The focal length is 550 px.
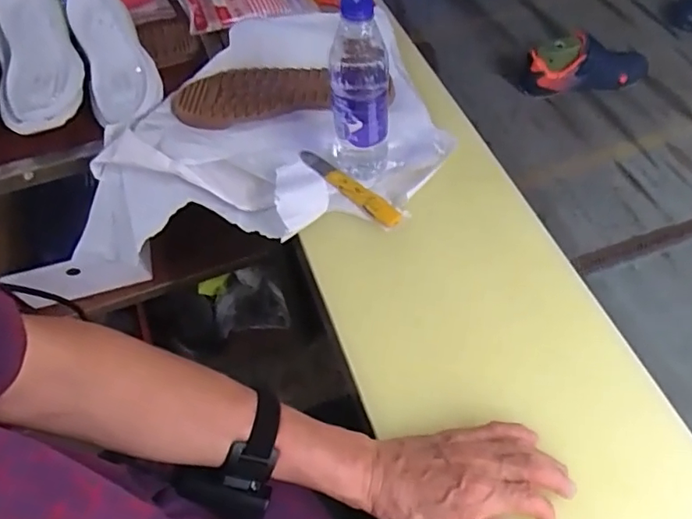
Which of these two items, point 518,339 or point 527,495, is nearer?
point 527,495

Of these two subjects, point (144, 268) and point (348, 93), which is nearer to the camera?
point (348, 93)

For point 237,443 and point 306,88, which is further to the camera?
point 306,88

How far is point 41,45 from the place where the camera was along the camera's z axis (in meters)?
0.741

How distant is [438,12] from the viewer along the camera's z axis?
958 mm

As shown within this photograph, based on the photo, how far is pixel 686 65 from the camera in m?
0.868

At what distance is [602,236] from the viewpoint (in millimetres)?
685

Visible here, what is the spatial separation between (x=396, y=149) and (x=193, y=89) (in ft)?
0.922

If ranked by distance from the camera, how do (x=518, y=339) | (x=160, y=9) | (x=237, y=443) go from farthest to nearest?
(x=160, y=9) → (x=518, y=339) → (x=237, y=443)

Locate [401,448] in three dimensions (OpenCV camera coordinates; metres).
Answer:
(0.047, 0.158, 0.462)

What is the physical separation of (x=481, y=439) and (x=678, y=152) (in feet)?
1.732

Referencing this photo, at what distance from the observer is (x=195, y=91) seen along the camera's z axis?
0.726m

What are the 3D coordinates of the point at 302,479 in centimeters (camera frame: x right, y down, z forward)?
(-3.3, 16.9, 43.0)

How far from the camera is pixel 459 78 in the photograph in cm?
84.2

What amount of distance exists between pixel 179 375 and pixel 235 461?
7.5 cm

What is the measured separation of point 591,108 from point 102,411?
0.700 m

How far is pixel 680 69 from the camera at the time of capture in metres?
0.860

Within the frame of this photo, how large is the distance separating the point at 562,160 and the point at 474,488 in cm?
48.7

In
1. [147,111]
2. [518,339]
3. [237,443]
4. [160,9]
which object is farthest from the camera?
[160,9]

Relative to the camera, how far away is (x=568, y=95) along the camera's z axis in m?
0.792

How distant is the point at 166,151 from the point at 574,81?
58.0cm

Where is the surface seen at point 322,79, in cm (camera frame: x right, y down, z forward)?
(-3.0, -23.8, 72.5)

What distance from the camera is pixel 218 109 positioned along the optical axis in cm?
69.9
